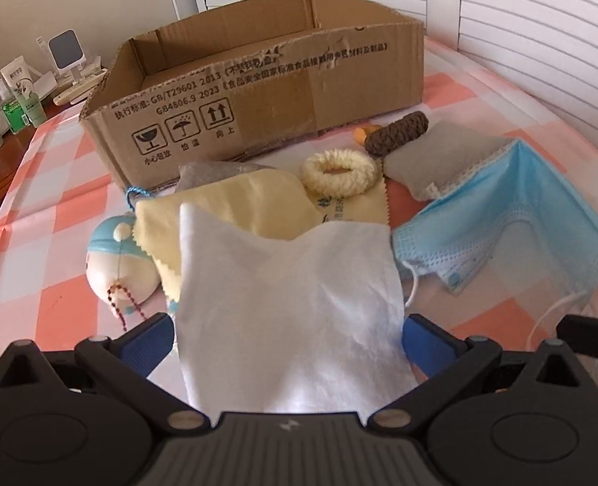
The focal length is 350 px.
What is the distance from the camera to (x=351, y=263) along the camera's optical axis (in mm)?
157

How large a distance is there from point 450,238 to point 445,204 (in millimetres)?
17

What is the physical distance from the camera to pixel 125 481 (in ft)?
0.133

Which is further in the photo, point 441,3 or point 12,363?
point 441,3

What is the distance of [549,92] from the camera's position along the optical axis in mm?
326

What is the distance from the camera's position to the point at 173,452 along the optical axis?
0.050 metres

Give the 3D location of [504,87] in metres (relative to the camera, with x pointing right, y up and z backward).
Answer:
(0.207, 0.153, -0.282)

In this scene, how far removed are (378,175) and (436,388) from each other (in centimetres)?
16.8

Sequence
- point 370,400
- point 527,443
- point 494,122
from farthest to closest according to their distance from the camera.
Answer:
point 494,122 → point 370,400 → point 527,443

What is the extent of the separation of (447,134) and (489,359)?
14.1cm

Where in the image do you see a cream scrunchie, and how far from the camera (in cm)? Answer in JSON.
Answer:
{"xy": [338, 172], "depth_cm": 22.6}

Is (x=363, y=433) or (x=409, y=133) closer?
(x=363, y=433)

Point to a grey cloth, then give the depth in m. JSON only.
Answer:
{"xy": [444, 157], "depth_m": 0.169}

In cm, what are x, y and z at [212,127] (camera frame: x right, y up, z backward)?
(-5.9, 7.8, -22.4)

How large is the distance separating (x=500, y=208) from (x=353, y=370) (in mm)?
114

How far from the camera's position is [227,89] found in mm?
207

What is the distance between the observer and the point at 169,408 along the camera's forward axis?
0.063m

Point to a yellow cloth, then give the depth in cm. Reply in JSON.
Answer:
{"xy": [237, 205], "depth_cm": 17.9}

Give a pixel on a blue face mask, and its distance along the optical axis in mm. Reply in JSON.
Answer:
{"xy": [505, 219], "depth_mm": 170}

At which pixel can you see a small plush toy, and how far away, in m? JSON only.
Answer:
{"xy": [119, 256], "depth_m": 0.158}

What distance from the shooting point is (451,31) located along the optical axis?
379mm

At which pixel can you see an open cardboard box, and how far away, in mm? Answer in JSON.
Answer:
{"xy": [270, 106], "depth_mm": 226}

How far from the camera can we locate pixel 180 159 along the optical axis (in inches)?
9.16
